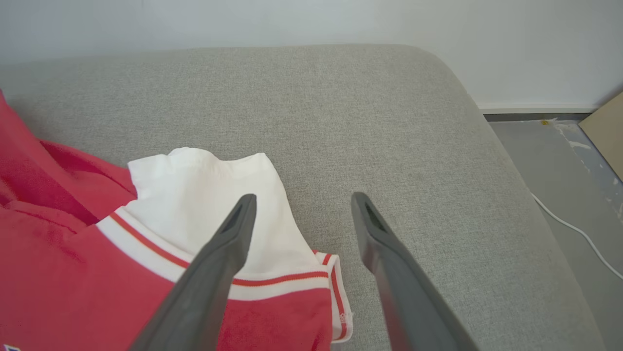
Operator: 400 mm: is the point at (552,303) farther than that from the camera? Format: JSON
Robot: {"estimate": false}
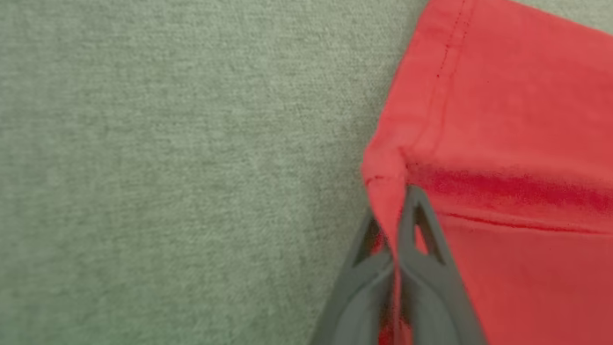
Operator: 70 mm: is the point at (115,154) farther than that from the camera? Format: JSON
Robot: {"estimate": true}
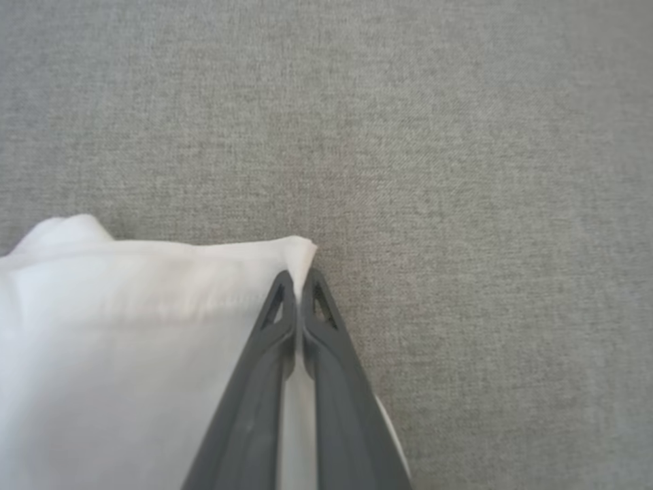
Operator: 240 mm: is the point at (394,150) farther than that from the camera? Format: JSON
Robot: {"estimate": false}
